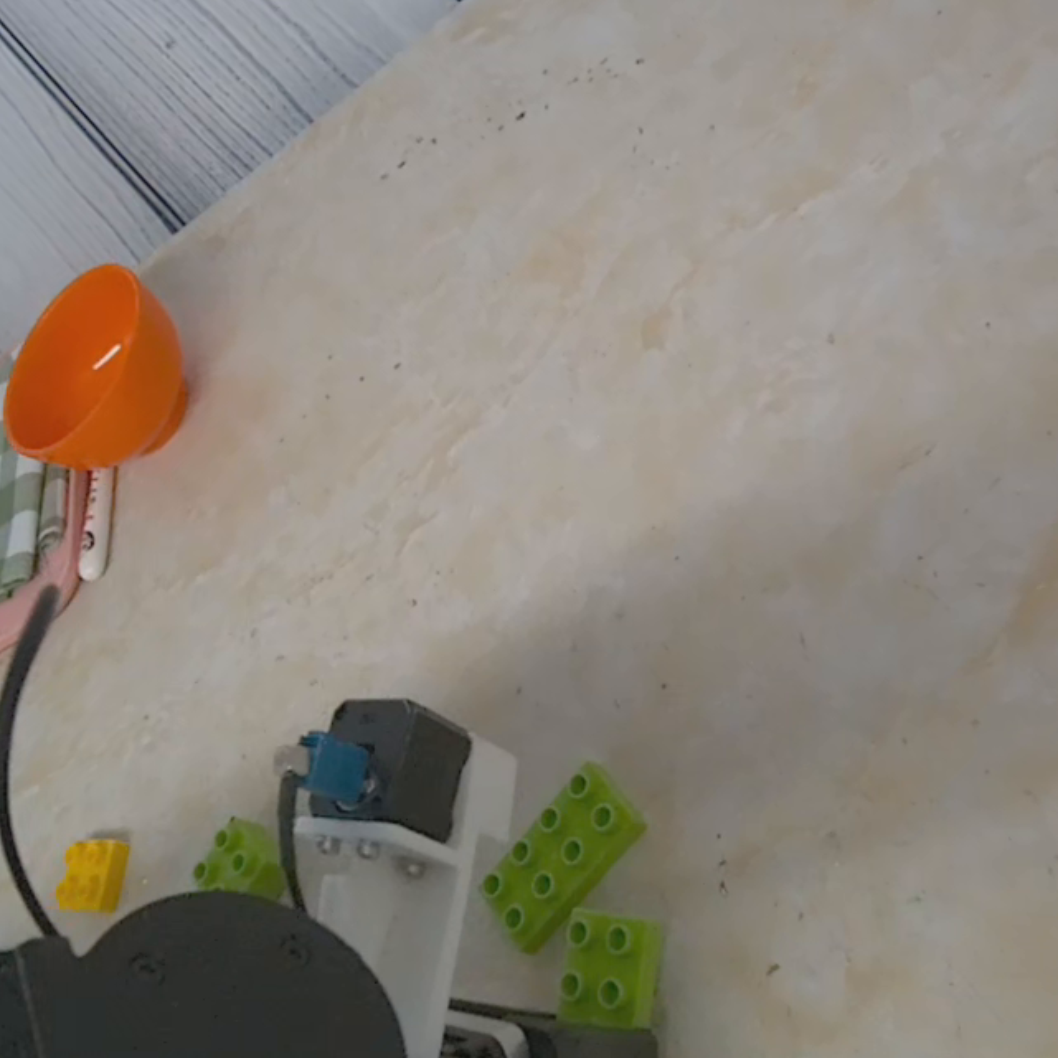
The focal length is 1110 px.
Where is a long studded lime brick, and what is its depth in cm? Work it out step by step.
Pixel: (585, 827)
Opposite edges: (503, 923), (618, 791)
Apparent size = sqrt((618 - 503)^2 + (923 - 791)^2) = 175 px
Physical size: about 6.2 cm
Distance from the camera = focal length * physical size / apparent size = 1110 * 6.2 / 175 = 39.3 cm
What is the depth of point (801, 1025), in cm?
34.6
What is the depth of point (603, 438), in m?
0.456
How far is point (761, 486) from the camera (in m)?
0.412
